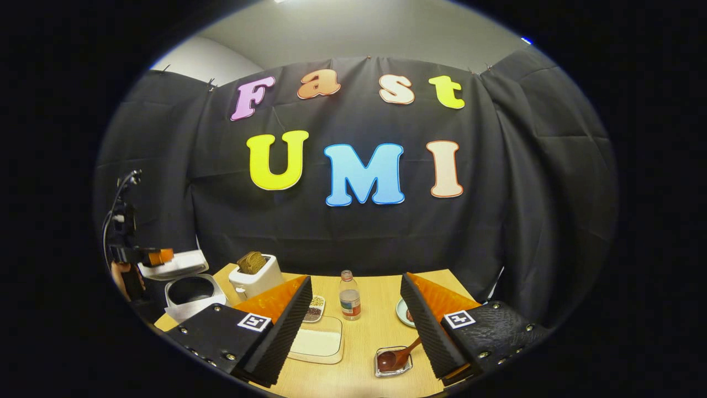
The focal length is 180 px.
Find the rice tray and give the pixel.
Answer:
[317,343]

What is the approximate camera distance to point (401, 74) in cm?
75.8

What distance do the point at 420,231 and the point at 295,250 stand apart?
612 millimetres

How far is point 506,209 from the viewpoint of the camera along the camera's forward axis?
2.289ft

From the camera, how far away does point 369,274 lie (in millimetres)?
815

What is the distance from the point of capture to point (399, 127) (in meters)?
0.765

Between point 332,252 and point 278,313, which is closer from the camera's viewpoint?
point 278,313

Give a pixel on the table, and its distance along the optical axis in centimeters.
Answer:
(364, 326), 42.6 centimeters

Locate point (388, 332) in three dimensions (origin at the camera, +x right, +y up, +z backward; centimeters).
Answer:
(10.0, -44.3, -38.7)

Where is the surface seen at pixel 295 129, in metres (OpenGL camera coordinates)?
(-0.285, 0.399, -0.761)

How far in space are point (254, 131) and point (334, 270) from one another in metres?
0.902

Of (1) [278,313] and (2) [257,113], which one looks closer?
(1) [278,313]

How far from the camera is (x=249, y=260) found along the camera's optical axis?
1.636 feet

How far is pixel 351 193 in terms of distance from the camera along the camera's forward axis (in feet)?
2.595

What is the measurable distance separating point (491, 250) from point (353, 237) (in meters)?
0.762

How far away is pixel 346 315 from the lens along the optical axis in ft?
1.489

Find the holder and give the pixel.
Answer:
(404, 367)

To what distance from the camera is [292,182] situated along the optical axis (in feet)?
2.558

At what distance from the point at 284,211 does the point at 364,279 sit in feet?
1.666
